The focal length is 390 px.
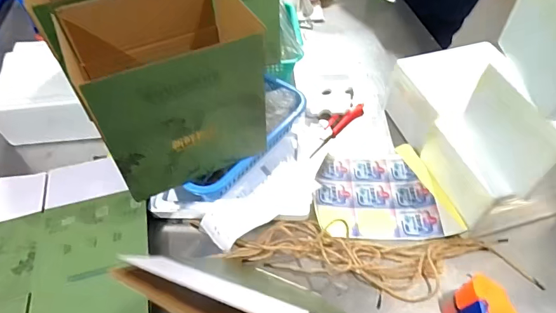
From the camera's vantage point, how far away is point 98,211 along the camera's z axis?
68.8cm

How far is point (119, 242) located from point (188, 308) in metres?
0.35

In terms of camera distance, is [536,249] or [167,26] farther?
[536,249]

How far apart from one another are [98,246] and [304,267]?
0.35 meters

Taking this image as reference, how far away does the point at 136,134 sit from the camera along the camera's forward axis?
51.3 centimetres

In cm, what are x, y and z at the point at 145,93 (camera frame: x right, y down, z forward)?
(-16.5, -7.9, 47.6)

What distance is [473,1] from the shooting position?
1202 millimetres

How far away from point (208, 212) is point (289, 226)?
14.6 centimetres

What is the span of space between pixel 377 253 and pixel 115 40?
0.55m

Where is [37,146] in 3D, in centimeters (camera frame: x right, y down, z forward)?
(-51.9, -2.1, 83.2)

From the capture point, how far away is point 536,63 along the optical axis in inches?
19.79

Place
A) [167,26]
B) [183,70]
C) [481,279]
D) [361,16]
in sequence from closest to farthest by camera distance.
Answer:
[183,70], [481,279], [167,26], [361,16]

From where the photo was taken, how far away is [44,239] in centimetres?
66.1

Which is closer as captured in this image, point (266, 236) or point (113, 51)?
point (113, 51)

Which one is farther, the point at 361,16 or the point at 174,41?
the point at 361,16

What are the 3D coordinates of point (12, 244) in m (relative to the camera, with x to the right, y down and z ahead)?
(-0.465, 0.153, 0.681)

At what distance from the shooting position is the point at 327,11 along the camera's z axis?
113.8 cm

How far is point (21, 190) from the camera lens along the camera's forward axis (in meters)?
0.71

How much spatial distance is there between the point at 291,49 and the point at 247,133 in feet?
1.05

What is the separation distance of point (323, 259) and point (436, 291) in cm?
18.6

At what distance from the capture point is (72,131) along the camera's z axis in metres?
0.86

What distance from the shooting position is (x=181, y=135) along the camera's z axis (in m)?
0.56

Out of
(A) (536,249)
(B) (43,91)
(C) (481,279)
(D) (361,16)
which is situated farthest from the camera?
(D) (361,16)
